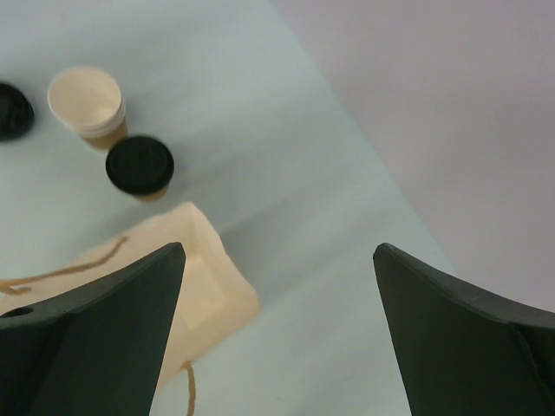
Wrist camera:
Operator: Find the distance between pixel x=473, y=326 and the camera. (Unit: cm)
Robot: From where the picture was taken, pixel x=473, y=326 is about 7.3 cm away.
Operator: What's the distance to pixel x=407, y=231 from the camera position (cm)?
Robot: Pixel x=407, y=231 has a depth from the camera of 65.4 cm.
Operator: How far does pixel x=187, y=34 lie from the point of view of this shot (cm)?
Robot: The range from the camera to pixel x=187, y=34 is 66.3 cm.
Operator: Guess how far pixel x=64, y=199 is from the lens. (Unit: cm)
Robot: The depth of pixel x=64, y=199 is 52.5 cm.
